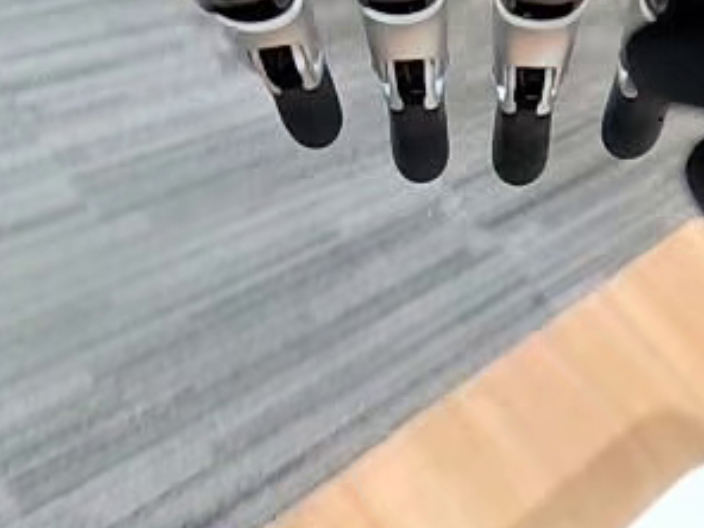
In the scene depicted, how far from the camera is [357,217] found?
2.581 ft

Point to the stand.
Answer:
(491,524)

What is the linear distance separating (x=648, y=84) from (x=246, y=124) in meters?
0.78

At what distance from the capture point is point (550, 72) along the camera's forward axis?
0.16 meters

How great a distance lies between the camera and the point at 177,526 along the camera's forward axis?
0.61 meters

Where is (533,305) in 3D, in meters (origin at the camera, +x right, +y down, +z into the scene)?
(0.195, 0.045, 0.777)

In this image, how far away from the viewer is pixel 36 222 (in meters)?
0.72

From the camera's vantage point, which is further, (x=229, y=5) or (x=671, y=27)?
(x=229, y=5)

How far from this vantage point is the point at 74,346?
66.9 cm

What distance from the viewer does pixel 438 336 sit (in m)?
0.74

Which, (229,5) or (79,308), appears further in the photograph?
(79,308)

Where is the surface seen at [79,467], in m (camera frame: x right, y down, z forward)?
(-0.204, 0.157, 0.622)

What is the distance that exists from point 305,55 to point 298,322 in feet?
1.90

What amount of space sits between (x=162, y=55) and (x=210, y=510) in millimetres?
477

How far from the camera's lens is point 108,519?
607 millimetres

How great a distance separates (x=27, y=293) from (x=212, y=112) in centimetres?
25.6

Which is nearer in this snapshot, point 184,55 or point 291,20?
point 291,20

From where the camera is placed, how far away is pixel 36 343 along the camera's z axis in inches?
26.15
